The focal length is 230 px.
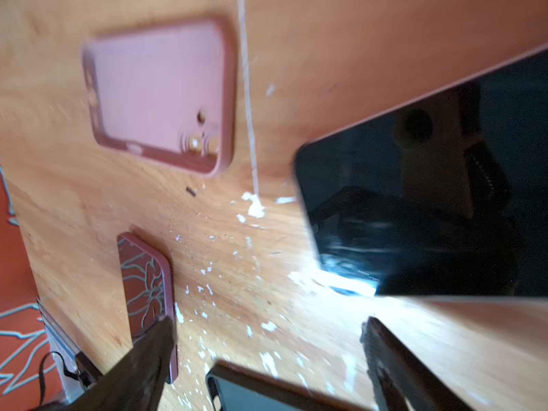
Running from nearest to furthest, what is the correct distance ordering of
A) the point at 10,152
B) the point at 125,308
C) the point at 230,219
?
the point at 230,219, the point at 125,308, the point at 10,152

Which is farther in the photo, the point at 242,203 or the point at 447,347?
the point at 242,203

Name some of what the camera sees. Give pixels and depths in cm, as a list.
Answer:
- case (161, 99): 15.3 cm

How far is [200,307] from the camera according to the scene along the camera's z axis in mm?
191

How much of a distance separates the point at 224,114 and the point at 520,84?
0.116m

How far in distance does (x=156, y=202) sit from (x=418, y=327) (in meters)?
0.188

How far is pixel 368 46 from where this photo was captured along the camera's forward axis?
0.089 metres

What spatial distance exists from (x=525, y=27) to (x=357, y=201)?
7.0 cm

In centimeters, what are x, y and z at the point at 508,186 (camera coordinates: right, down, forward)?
(7.8, -0.6, 7.8)

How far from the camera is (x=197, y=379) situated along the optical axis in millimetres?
223

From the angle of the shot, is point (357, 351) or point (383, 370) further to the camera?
point (357, 351)

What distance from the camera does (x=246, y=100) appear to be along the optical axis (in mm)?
122

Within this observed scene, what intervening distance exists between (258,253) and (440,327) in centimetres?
9.4

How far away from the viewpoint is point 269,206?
0.132m

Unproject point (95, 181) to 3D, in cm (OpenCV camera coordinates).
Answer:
(-18.5, -2.4, 23.3)

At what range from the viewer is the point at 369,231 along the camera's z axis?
0.103 meters

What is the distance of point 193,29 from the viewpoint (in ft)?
0.417

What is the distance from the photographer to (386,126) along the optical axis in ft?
0.295
